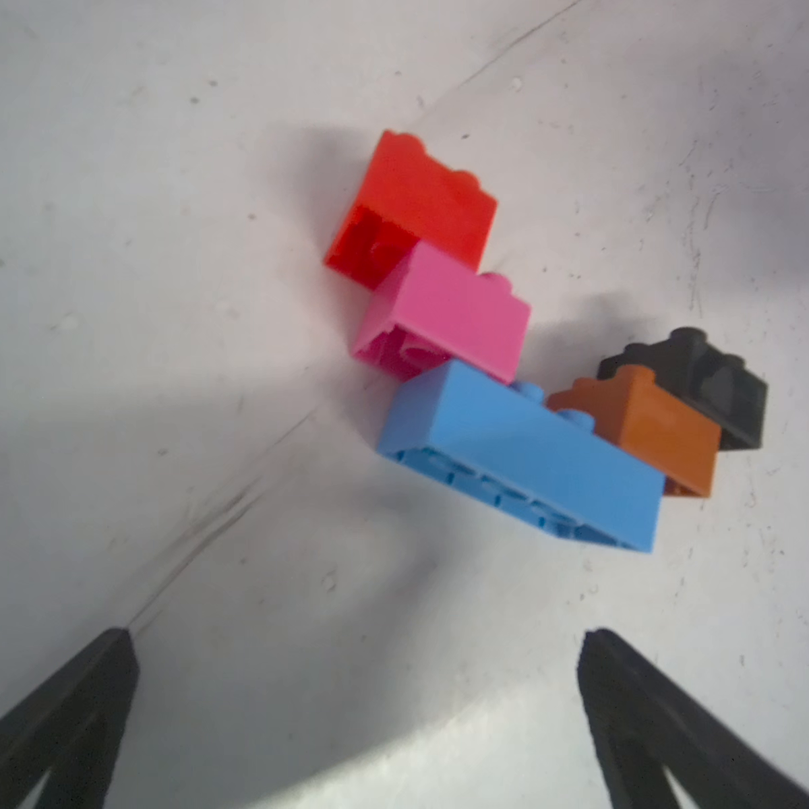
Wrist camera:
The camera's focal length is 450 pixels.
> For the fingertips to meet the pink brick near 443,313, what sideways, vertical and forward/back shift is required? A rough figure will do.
Right: 18 mm / up: 59 mm / forward: 34 mm
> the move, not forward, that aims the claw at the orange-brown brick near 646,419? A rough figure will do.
Right: 71 mm / up: 33 mm
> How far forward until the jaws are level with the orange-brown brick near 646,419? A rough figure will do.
37 mm
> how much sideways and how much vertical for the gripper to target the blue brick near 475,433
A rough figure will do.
Right: 24 mm / up: 38 mm
